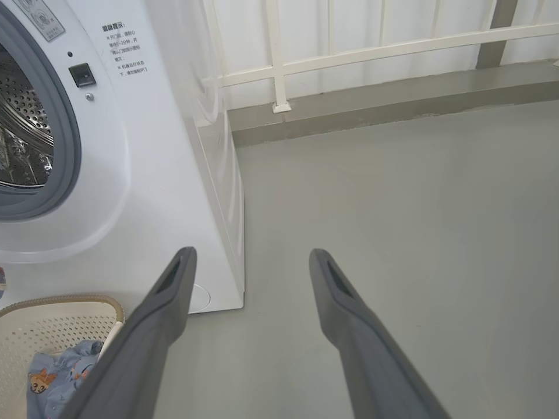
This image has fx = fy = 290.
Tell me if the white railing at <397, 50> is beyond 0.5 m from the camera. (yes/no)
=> Yes.
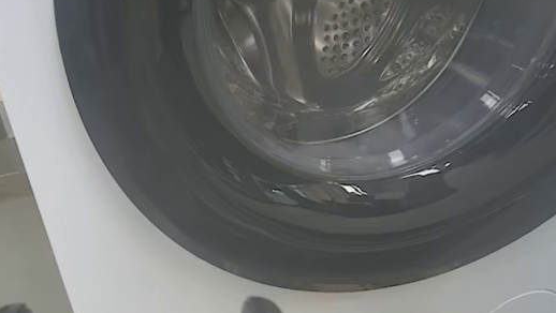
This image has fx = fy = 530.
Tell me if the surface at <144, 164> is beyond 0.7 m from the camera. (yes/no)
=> No.
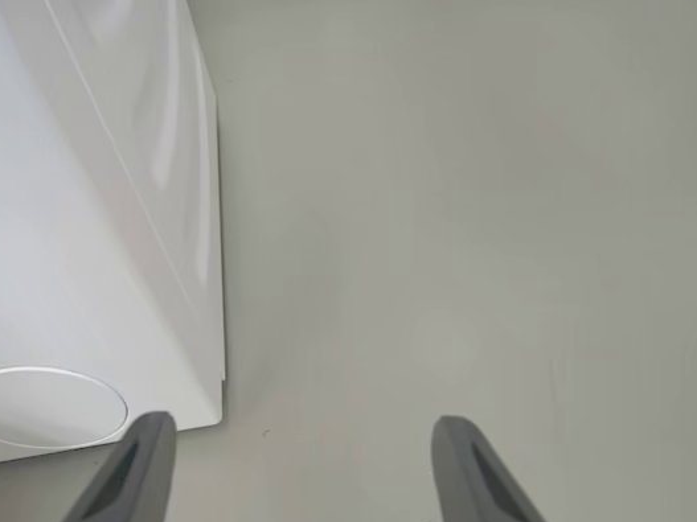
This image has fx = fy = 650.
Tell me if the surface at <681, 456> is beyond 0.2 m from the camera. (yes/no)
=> Yes.
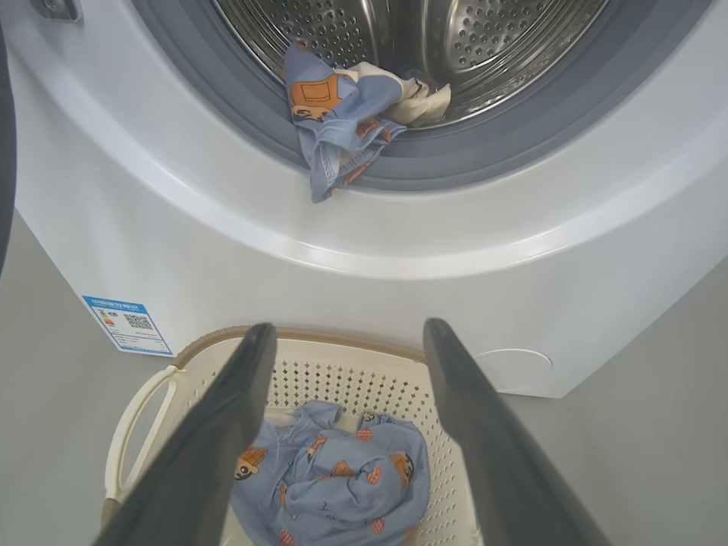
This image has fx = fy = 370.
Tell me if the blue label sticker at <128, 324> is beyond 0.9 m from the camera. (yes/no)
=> No.
